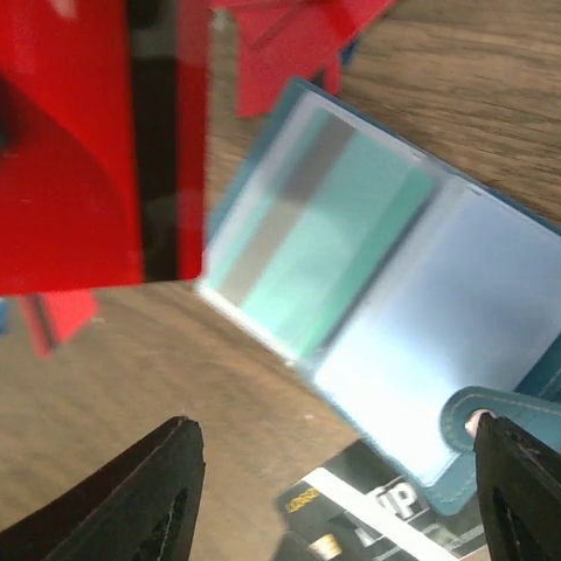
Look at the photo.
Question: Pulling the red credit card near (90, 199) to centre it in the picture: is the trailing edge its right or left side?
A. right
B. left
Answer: B

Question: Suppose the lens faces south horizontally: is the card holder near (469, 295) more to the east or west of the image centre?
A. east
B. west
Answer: B

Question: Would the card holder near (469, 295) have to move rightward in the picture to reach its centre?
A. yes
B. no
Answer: B

